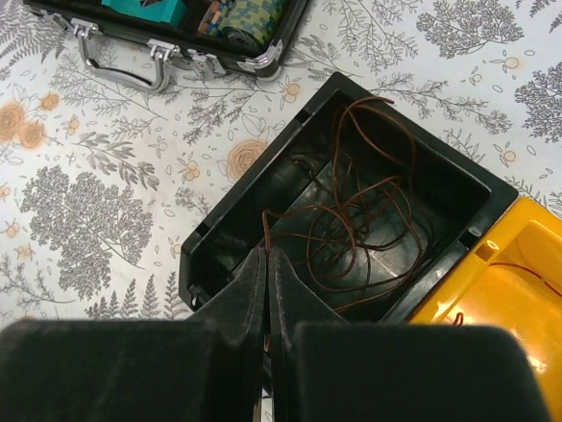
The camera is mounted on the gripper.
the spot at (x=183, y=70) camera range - 346mm
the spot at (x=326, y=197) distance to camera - 287mm
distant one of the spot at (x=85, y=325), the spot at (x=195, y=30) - the spot at (x=195, y=30)
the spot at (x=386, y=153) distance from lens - 232mm
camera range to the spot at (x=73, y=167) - 354mm
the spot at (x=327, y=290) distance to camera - 273mm
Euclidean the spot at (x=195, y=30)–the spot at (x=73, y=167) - 173mm
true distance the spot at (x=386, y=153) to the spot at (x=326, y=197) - 68mm
